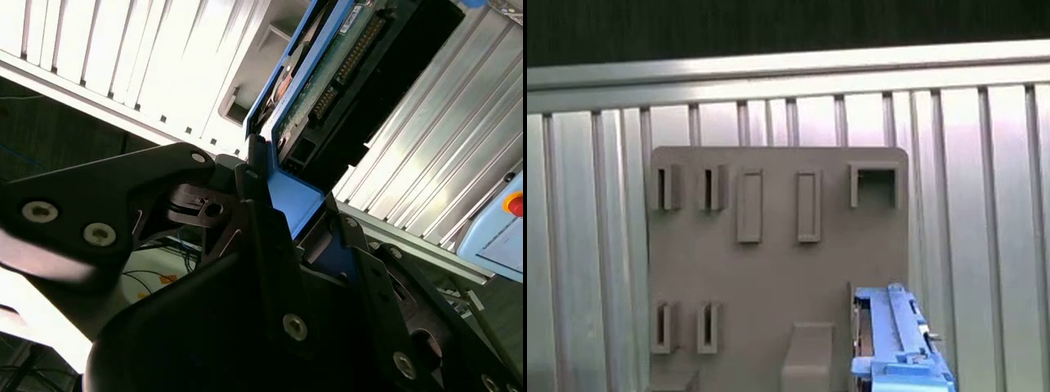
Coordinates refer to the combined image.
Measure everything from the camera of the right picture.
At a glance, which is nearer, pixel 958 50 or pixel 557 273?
pixel 958 50

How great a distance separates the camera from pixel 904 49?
467mm

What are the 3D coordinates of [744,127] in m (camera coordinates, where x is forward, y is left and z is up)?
(0.481, 0.035, 0.056)

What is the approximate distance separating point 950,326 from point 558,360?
319 mm

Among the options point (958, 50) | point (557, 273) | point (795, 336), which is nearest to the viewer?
point (795, 336)

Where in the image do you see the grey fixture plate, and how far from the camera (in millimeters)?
(774, 258), 470 millimeters

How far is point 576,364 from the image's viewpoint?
1.636ft

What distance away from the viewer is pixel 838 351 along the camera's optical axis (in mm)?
466

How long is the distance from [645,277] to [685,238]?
0.159 feet

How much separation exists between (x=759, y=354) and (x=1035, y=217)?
25.2 cm

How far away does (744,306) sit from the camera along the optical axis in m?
0.475

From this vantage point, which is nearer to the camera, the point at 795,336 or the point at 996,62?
the point at 795,336

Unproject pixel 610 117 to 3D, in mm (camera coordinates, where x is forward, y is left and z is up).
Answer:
(491, 143, 64)

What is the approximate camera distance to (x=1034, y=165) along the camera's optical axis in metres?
0.462

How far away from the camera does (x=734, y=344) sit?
47.7cm

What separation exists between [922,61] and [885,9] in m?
0.858

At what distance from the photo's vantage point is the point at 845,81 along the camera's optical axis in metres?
0.472

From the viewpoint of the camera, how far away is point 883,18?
4.140ft
